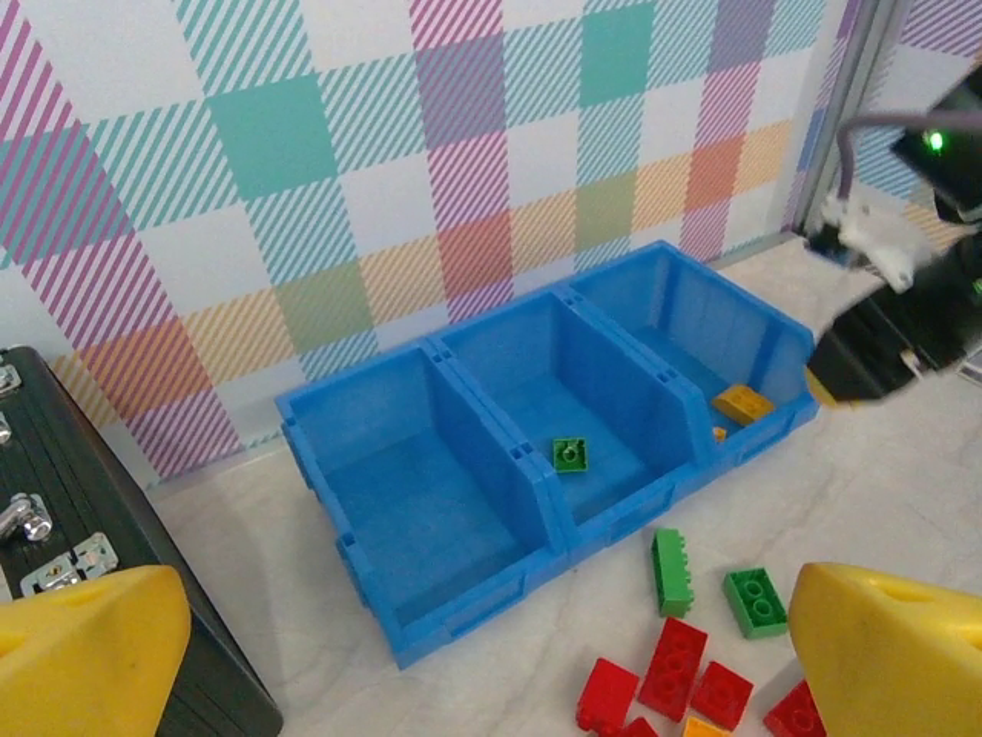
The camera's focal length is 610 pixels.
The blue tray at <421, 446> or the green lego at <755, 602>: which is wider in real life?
The blue tray

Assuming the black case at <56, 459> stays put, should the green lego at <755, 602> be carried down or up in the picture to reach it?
Up

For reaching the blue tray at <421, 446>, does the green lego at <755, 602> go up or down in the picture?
Up

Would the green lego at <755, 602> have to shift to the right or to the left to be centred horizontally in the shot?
Left

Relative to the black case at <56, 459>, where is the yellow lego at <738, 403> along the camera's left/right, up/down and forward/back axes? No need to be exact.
Right 521 millimeters / up 20 millimeters / forward 266 millimeters

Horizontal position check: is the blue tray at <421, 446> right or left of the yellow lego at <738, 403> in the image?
Left

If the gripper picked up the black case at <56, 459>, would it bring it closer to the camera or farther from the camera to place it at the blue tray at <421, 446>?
Farther

